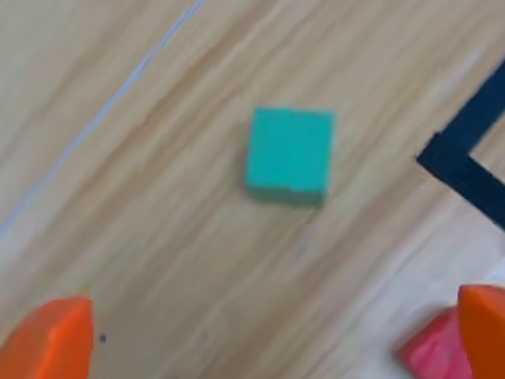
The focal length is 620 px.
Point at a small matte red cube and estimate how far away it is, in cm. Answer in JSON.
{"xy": [431, 354], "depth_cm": 31.9}
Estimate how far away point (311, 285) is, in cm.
34.1
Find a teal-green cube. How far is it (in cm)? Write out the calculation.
Pixel: (291, 139)
Edge pixels: (248, 151), (329, 159)
Span in the image = √((329 − 248)² + (159 − 151)²) = 81 px
Physical span ≈ 4.0 cm
Distance = focal length × physical span ÷ span in the image = 620 × 4.0 ÷ 81 = 30.6 cm
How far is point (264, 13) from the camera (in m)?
0.355
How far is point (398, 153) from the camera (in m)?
0.340
